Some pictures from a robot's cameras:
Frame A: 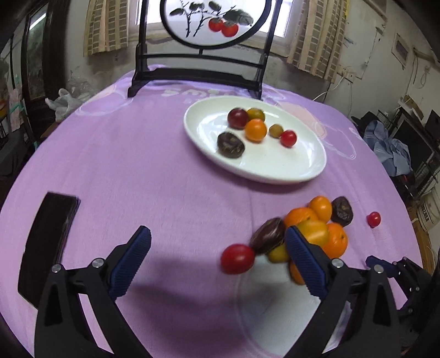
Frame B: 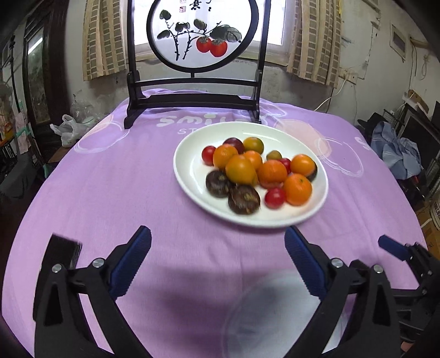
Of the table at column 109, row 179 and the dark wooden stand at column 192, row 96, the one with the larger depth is the dark wooden stand.
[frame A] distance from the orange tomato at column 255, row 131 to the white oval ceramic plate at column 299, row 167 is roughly 95 mm
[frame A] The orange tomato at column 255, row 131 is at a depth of 262 mm.
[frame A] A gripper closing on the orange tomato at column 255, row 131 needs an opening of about 38 mm.
